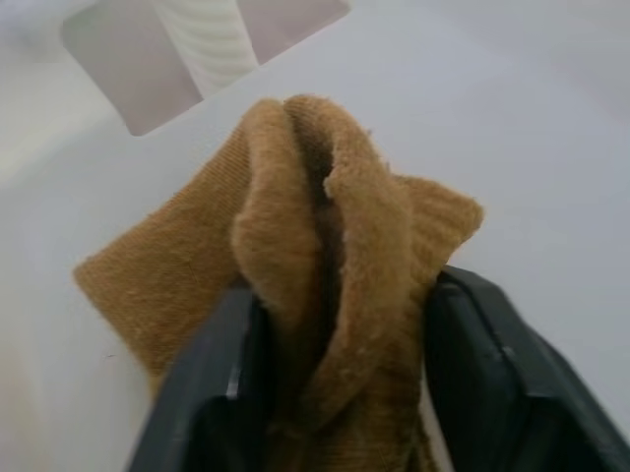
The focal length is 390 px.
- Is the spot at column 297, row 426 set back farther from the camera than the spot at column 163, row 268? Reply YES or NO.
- NO
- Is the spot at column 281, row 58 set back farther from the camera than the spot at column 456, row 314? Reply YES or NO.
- YES
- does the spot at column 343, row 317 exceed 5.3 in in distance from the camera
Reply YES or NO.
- NO
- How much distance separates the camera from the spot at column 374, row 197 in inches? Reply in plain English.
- About 2.7 in from the camera.
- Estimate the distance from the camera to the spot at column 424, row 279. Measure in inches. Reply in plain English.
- It's 3.1 in away.
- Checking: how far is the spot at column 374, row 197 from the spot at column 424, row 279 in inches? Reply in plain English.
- approx 0.9 in
